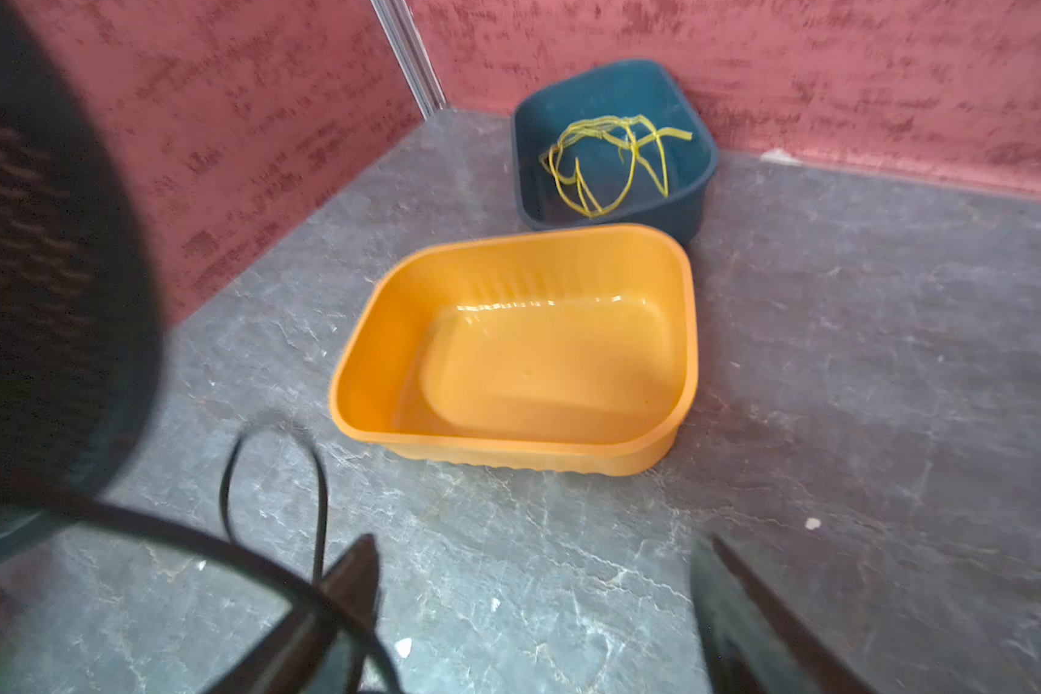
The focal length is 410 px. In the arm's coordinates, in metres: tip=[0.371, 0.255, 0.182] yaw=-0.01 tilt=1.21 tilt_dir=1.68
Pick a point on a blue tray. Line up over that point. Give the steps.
Blue tray: at (685, 212)
Where the gripper would land: (618, 647)
Gap right in the image ≈ 0.097 m
Gap up in the image ≈ 0.247 m
Image right, in the arm's axes = (cos(yaw), sin(yaw)) = (cos(-0.01), sin(-0.01)) = (1.000, -0.010)
Image up, in the arm's axes = (-sin(yaw), cos(yaw)) = (0.010, 1.000)
Move = gap right × image right + gap up × image up = 0.097 × (1.000, -0.010) + 0.247 × (0.010, 1.000) = (0.099, 0.246) m
Goal = tip + move = (0.371, 0.255) + (0.099, 0.246) = (0.470, 0.501) m
Distance to move = √(0.099² + 0.246²) = 0.265 m
Already lined up (within 0.02 m)? 0.265 ≥ 0.02, so no
